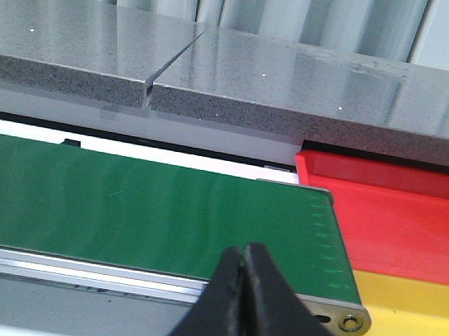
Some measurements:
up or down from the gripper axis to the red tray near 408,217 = down
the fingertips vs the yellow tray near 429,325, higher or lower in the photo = higher
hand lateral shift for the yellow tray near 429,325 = 6.2 inches to the right
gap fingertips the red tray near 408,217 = 17.4 inches
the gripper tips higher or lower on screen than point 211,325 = higher
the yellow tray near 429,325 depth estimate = 13.7 inches
